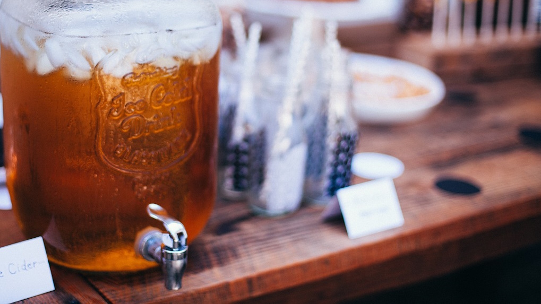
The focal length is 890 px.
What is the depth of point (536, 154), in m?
1.050
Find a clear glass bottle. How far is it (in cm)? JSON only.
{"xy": [109, 94], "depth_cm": 72.7}
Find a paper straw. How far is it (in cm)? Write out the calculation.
Position in the image: (247, 80)
Edge pixels: (237, 140), (256, 22)
Apparent size = √((256 − 237)² + (140 − 22)²) = 120 px
True size ≈ 12.1 cm
Distance from the camera = focal length × true size ÷ apparent size = 890 × 12.1 ÷ 120 = 89.7 cm
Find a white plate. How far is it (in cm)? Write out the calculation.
Position in the image: (332, 10)
Edge pixels: (245, 6), (398, 7)
Apparent size = √((398 − 245)² + (7 − 6)²) = 153 px
True size ≈ 21.1 cm
Distance from the camera = focal length × true size ÷ apparent size = 890 × 21.1 ÷ 153 = 122.7 cm
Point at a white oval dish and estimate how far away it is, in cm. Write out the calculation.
Position in the image: (392, 90)
Edge pixels: (353, 83), (442, 97)
Apparent size = √((442 − 353)² + (97 − 83)²) = 90 px
True size ≈ 11.8 cm
Distance from the camera = focal length × true size ÷ apparent size = 890 × 11.8 ÷ 90 = 116.7 cm
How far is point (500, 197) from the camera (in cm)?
94.0
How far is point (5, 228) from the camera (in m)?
0.841
